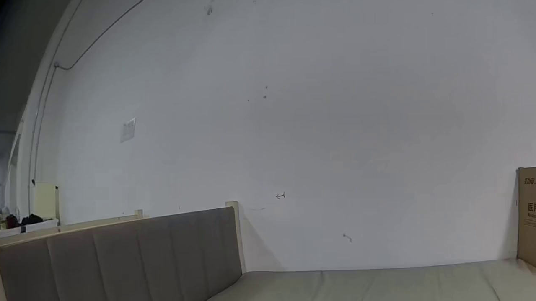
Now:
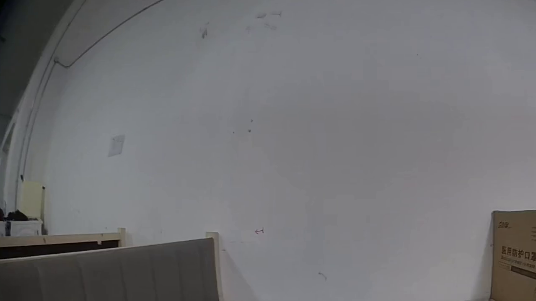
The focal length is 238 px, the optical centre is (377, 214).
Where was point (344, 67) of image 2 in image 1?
[357, 28]
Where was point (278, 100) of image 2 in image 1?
[292, 64]
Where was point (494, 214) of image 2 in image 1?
[519, 171]
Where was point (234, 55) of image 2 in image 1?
[243, 27]
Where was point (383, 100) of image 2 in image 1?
[400, 58]
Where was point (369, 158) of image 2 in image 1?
[390, 116]
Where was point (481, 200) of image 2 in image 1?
[505, 156]
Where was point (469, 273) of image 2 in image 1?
[496, 231]
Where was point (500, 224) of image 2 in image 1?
[526, 180]
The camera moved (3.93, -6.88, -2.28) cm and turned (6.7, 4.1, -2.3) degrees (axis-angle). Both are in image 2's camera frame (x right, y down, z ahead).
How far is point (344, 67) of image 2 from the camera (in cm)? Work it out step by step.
Match in image 1: (357, 28)
Lens distortion: too large to triangulate
Estimated depth ≈ 119.2 cm
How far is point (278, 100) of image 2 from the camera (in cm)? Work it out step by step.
Match in image 1: (292, 64)
Lens distortion: too large to triangulate
Estimated depth ≈ 115.8 cm
